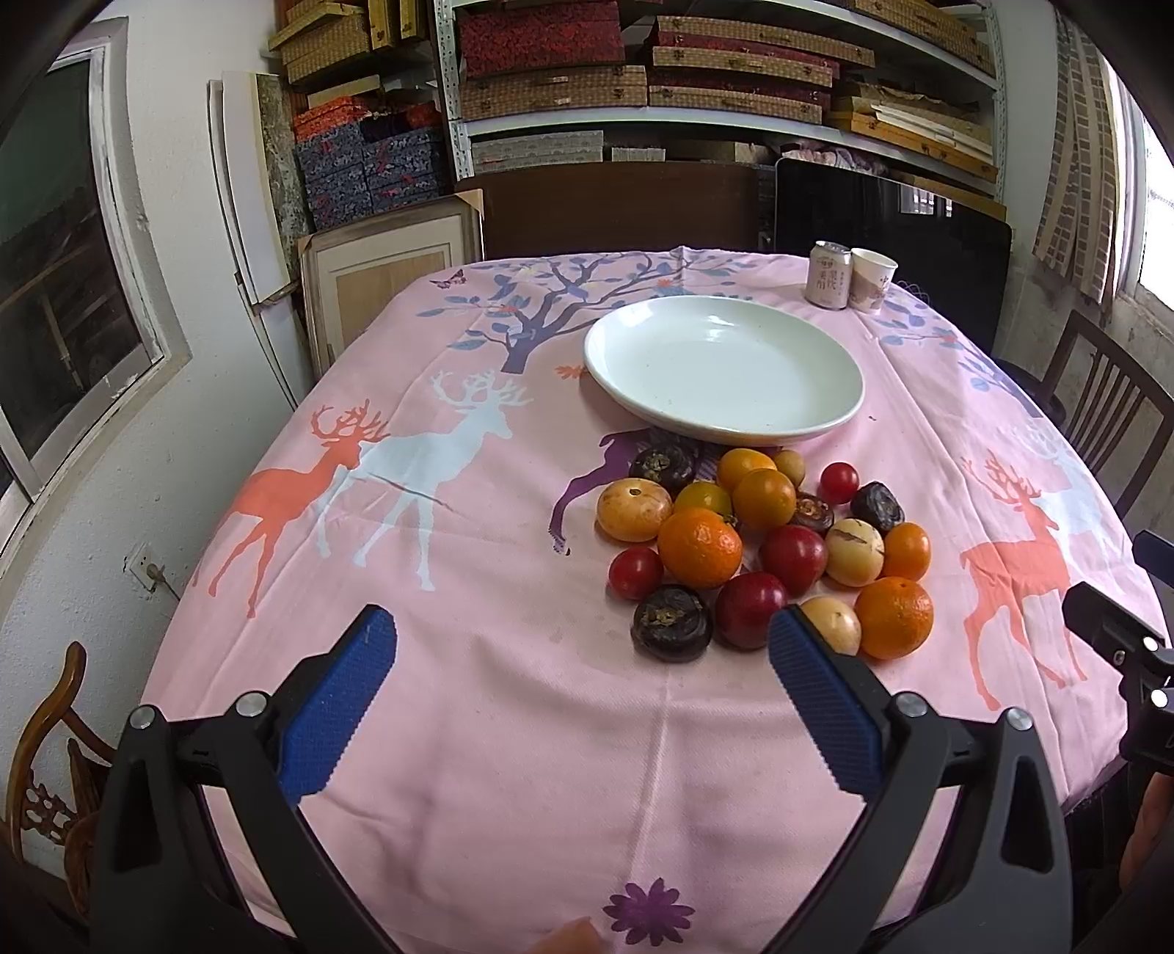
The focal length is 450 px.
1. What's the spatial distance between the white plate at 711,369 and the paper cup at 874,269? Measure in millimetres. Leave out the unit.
344
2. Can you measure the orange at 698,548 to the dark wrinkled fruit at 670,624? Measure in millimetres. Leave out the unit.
40
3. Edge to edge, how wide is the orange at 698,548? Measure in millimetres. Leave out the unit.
44
